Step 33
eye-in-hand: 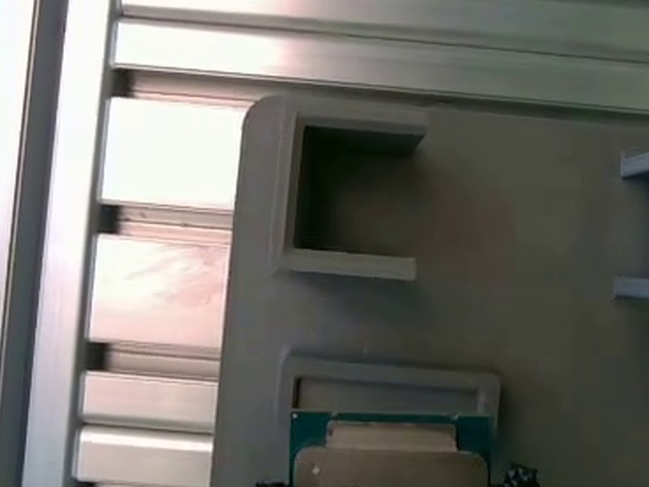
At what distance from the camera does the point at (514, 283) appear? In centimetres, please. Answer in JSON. {"answer_cm": 19.5}
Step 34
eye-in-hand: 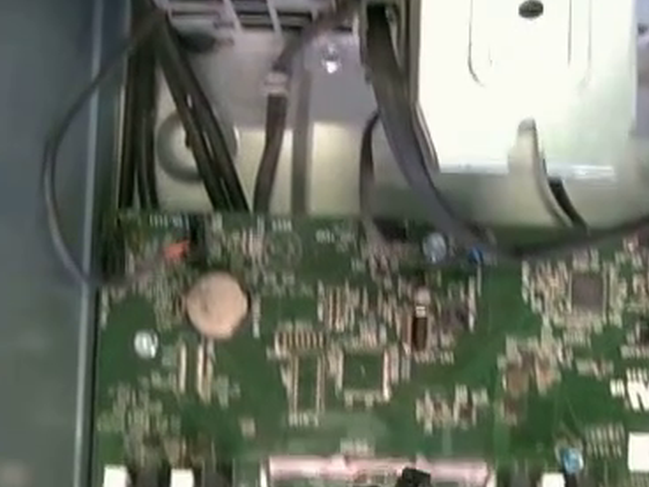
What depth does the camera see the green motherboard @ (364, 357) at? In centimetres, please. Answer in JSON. {"answer_cm": 23.4}
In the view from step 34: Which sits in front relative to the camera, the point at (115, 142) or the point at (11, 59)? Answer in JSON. {"answer": "point at (11, 59)"}
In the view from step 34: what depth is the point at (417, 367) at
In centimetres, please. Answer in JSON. {"answer_cm": 23.4}
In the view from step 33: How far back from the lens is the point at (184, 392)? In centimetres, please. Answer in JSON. {"answer_cm": 20.3}
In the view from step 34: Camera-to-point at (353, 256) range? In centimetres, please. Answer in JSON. {"answer_cm": 23.4}
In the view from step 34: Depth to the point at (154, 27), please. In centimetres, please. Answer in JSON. {"answer_cm": 23.5}
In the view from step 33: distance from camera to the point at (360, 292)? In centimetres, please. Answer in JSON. {"answer_cm": 19.5}
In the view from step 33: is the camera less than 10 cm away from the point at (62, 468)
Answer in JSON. {"answer": false}
